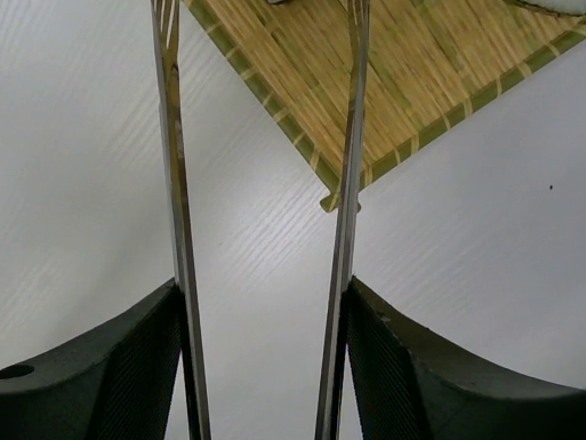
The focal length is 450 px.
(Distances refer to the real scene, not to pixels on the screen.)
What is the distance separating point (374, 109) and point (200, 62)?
105 mm

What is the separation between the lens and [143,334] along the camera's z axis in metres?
0.098

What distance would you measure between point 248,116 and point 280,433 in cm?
26.4

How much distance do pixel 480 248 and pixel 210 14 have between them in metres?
0.218

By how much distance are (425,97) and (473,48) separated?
0.034 m

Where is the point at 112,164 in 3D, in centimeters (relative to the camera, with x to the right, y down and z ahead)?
(-11.9, -3.7, 29.0)

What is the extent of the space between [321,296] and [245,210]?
82 mm

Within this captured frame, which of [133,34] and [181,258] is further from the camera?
[181,258]

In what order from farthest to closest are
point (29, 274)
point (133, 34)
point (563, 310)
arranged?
point (29, 274) → point (563, 310) → point (133, 34)

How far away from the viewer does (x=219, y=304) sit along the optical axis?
0.327 m

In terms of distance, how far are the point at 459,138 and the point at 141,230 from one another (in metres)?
0.215

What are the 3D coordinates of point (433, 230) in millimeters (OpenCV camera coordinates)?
(90, 7, 293)

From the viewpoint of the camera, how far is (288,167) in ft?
0.929

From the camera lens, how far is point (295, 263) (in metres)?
0.309

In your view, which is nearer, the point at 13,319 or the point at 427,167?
the point at 427,167

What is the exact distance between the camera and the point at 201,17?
0.242 m

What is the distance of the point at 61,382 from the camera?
2.55 inches

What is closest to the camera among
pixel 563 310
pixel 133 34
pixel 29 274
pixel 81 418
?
pixel 81 418

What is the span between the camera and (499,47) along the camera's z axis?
0.243 m

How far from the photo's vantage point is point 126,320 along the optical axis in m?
0.103

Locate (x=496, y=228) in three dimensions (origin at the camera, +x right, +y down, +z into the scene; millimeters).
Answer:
(129, 5, 289)

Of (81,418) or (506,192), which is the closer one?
(81,418)

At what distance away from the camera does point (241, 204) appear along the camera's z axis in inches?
11.60
